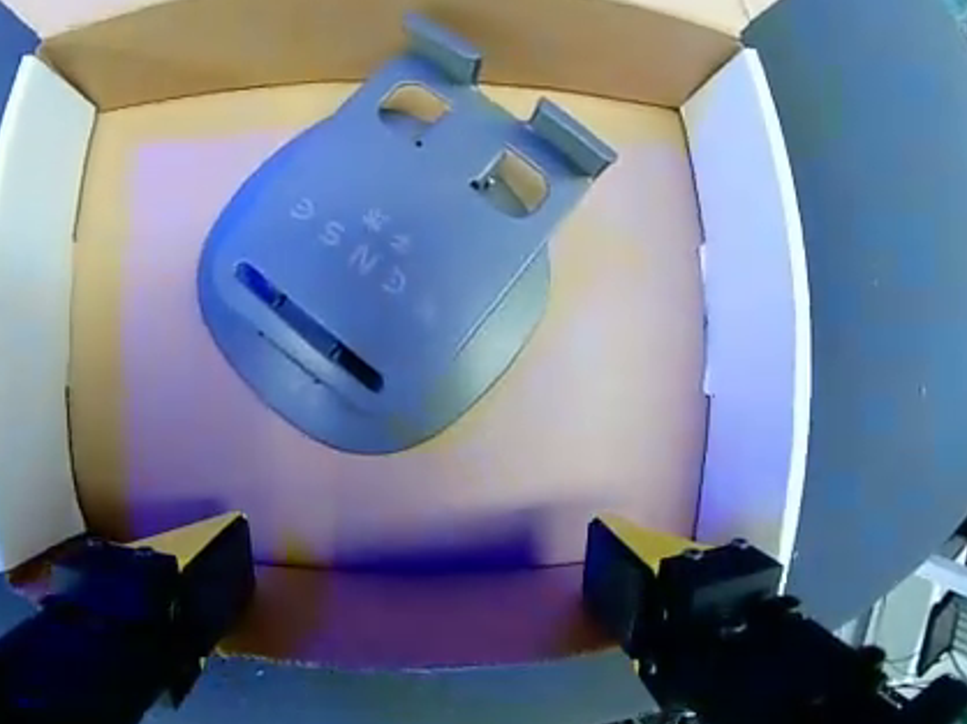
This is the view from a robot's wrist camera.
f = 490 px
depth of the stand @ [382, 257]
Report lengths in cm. Approx. 9.4 cm
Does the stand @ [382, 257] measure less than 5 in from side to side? Yes
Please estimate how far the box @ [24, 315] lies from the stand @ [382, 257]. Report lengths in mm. Approx. 101 mm
